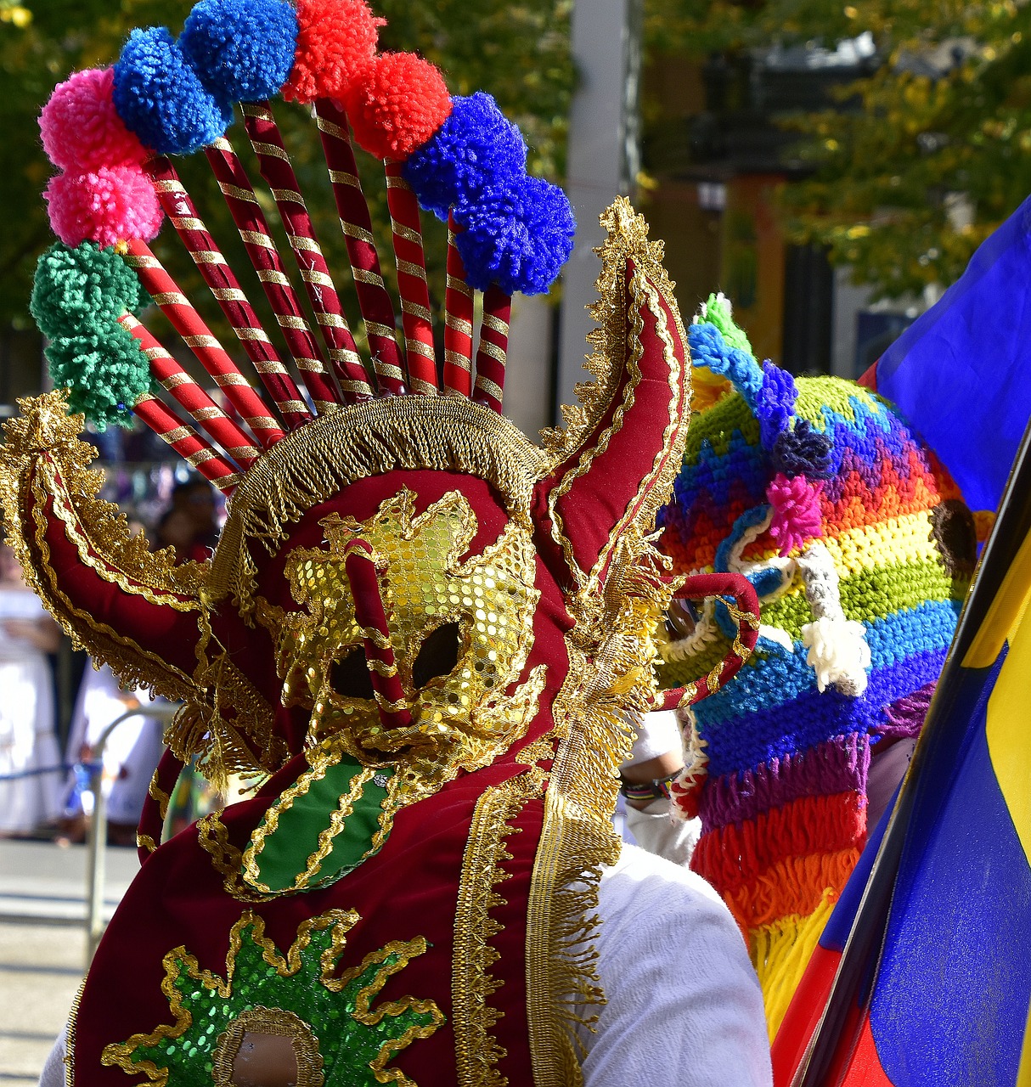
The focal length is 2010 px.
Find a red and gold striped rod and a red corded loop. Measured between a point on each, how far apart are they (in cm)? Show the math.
Red and gold striped rod: pixel (307, 250), depth ≈ 147.0 cm
Red corded loop: pixel (740, 644), depth ≈ 150.8 cm
Difference in the image plane ≈ 43.3 cm
Depth difference = 150.8 − 147.0 = 3.8 cm
Total distance = √(difference in the image plane² + depth difference²) = √(43.3² + 3.8²) = 43.5 cm
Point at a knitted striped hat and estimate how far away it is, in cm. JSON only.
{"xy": [818, 633], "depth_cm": 165.1}
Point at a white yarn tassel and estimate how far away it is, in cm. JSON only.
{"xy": [832, 627], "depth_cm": 164.9}
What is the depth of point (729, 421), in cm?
173.3
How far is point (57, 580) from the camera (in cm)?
144.2
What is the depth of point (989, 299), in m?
1.709
